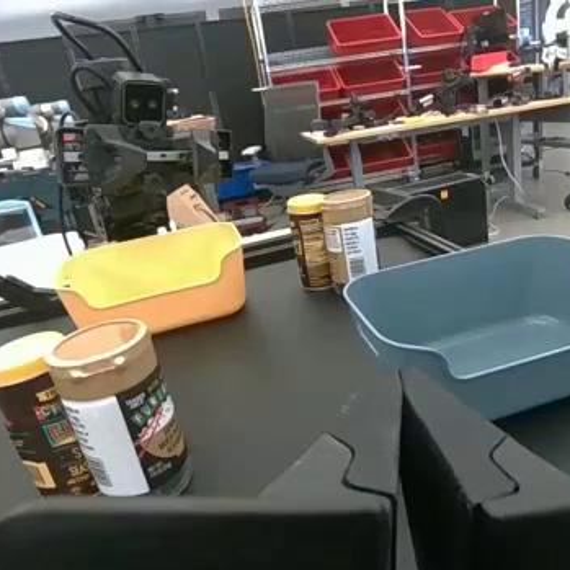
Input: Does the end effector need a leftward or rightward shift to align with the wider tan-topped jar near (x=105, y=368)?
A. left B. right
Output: A
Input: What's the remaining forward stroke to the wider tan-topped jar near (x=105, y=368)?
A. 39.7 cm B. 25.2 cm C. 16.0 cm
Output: C
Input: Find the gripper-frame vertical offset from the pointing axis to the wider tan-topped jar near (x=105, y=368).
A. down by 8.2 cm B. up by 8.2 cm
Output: A
